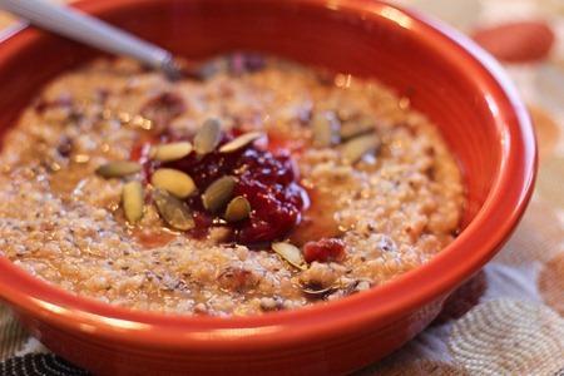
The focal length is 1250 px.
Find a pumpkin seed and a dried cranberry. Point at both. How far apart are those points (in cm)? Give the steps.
Pumpkin seed: at (173, 182), depth ≈ 34.8 cm
Dried cranberry: at (325, 251), depth ≈ 32.9 cm
Offset across the image ≈ 4.5 cm
Depth offset = 34.8 − 32.9 = 1.9 cm
Straight-line distance = √(offset across the image² + depth offset²) = √(4.5² + 1.9²) = 4.9 cm
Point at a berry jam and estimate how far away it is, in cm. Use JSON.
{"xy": [251, 184], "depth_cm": 34.2}
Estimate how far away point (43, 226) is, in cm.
33.5
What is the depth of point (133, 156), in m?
0.37
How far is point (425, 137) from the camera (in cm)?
37.7
